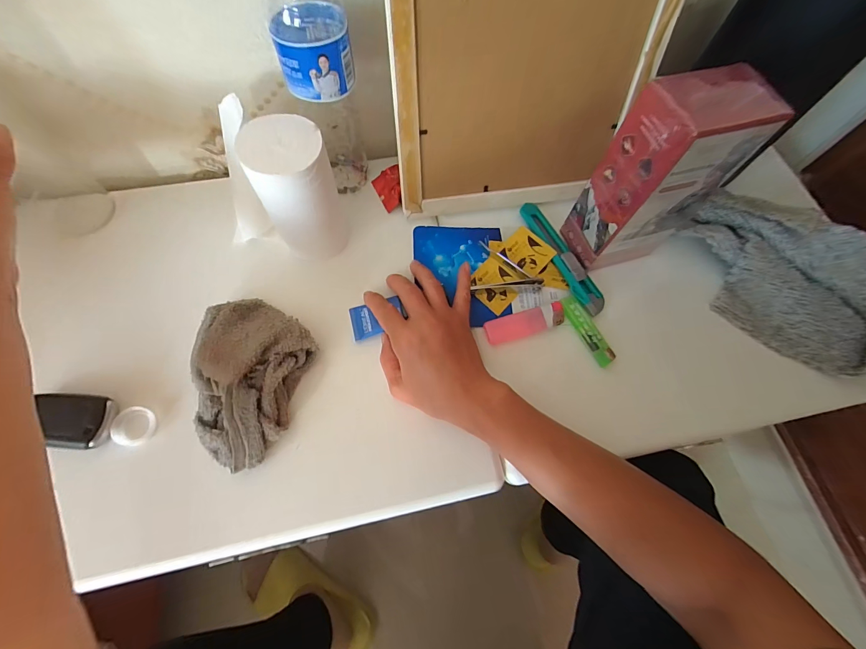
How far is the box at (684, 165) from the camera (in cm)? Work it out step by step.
Edge pixels: (568, 246), (754, 69)
Real size across the view ~ 23.1 cm
Size in pixels = sqrt((754 - 568)**2 + (246 - 69)**2) = 257 px
Focal length ~ 370 px
Distance from the camera = focal length * real size / size in pixels = 370 * 23.1 / 257 = 33.3 cm
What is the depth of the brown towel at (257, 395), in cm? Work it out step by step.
Edge pixels: (252, 299), (252, 468)
Real size across the view ~ 14.6 cm
Size in pixels = 468 - 299 = 169 px
Distance from the camera = focal length * real size / size in pixels = 370 * 14.6 / 169 = 32.0 cm
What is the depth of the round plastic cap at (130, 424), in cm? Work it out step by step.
Edge pixels: (110, 426), (157, 426)
Real size across the view ~ 4.1 cm
Size in pixels = 157 - 110 = 47 px
Distance from the camera = focal length * real size / size in pixels = 370 * 4.1 / 47 = 32.3 cm
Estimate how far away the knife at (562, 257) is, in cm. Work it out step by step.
Edge pixels: (523, 204), (600, 312)
Real size across the view ~ 14.2 cm
Size in pixels = sqrt((600 - 523)**2 + (312 - 204)**2) = 133 px
Distance from the camera = focal length * real size / size in pixels = 370 * 14.2 / 133 = 39.5 cm
